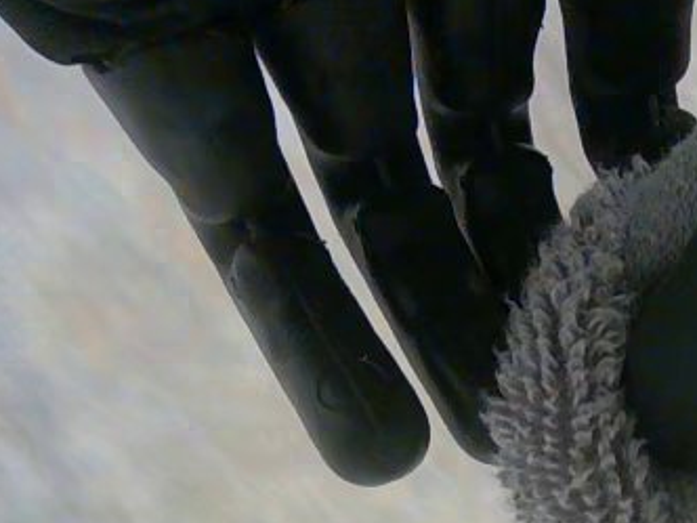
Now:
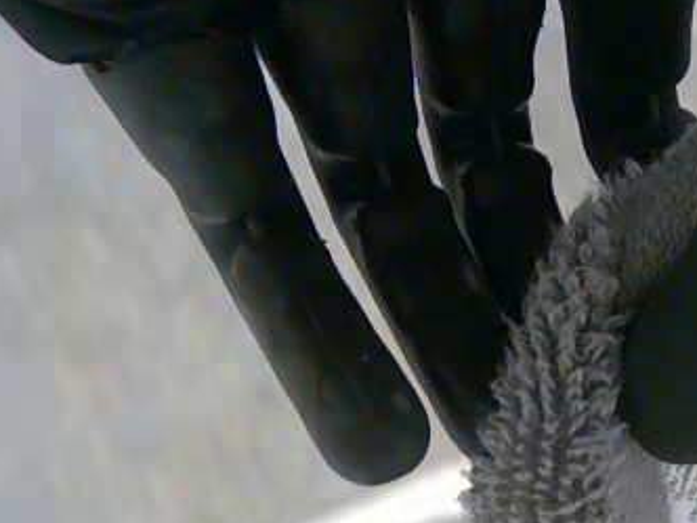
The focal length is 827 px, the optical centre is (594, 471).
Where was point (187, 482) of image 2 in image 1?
out of view
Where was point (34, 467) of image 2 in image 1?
out of view
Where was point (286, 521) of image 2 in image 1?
out of view
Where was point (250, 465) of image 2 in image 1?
out of view
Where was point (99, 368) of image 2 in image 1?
out of view
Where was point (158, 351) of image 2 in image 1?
out of view
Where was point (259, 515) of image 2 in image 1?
out of view
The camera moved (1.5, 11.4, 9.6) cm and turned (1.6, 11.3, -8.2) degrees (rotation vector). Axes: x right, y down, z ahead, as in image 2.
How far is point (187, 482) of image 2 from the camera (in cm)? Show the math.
Match in image 1: out of view, so can't triangulate
Estimated depth ≈ 56.4 cm
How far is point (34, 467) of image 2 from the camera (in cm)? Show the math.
Match in image 1: out of view, so can't triangulate
Estimated depth ≈ 52.6 cm
